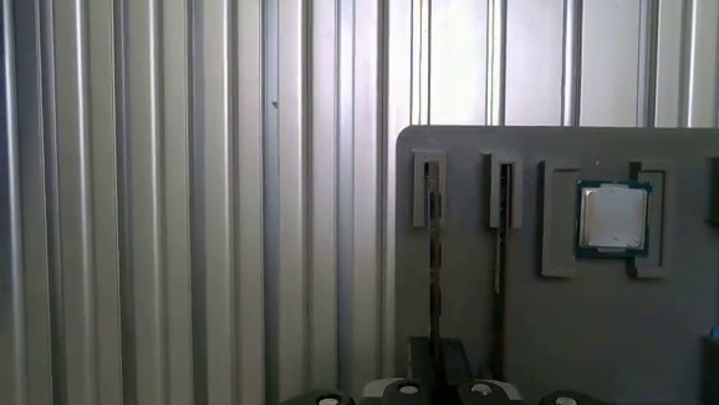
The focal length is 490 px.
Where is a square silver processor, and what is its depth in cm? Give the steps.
Location: (612, 207)
Opposite edges: (612, 251), (614, 183)
Apparent size = √((614 − 612)² + (251 − 183)²) = 68 px
True size ≈ 3.3 cm
Depth = focal length × true size / apparent size = 490 × 3.3 / 68 = 23.8 cm
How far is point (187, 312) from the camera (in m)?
0.27
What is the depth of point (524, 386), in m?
0.26
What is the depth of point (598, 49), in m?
0.25
